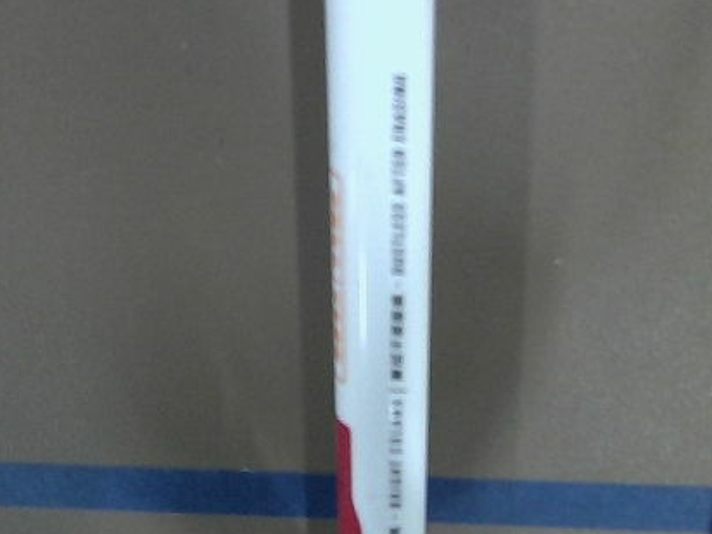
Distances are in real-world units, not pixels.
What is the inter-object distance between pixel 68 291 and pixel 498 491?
0.291 feet

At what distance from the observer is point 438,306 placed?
0.143m

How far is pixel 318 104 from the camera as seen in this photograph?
132 mm

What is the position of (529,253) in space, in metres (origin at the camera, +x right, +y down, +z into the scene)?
(0.030, -0.002, 0.139)

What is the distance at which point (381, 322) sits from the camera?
116mm

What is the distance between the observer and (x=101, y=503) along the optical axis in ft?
0.521

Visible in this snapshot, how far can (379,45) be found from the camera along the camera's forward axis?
0.342 feet

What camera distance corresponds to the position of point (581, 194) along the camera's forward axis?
0.135 metres

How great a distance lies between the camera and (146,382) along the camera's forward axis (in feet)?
0.491

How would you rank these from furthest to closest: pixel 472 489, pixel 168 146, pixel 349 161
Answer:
pixel 472 489 → pixel 168 146 → pixel 349 161

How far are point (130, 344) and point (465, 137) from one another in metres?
0.071

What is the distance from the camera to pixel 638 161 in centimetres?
13.3

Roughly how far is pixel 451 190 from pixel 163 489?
0.081 m

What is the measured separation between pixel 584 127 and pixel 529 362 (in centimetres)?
4.3

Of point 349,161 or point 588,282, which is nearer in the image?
point 349,161

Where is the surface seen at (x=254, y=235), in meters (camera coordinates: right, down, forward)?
(-0.018, -0.005, 0.139)

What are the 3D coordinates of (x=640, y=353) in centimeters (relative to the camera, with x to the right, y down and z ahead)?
(5.0, 1.5, 14.4)

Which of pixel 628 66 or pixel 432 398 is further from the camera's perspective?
pixel 432 398

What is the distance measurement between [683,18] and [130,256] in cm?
9.9

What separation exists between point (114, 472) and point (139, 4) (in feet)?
0.291

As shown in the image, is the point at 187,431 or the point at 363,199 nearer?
the point at 363,199

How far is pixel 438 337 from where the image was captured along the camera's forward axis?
0.145 meters

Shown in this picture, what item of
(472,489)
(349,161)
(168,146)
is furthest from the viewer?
(472,489)
